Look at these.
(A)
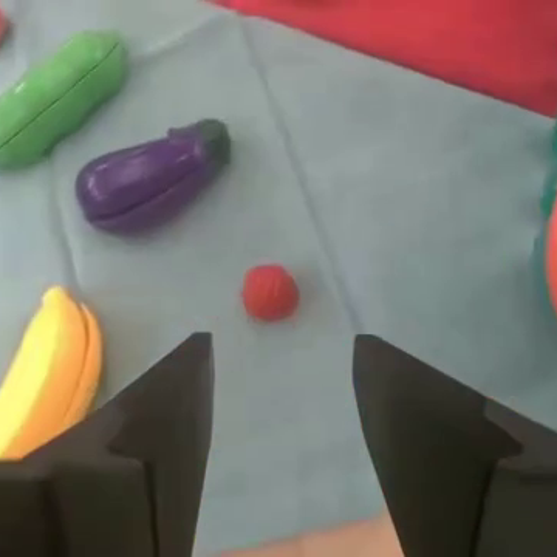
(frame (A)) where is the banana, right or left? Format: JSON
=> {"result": "left"}
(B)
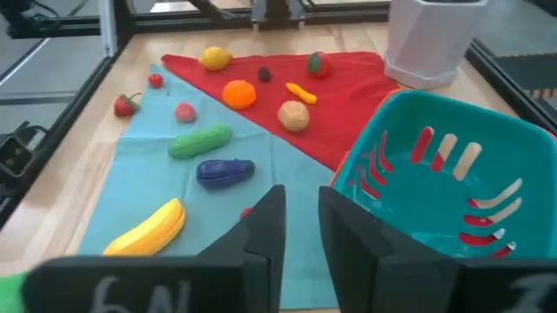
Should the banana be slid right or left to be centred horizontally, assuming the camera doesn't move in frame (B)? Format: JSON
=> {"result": "right"}
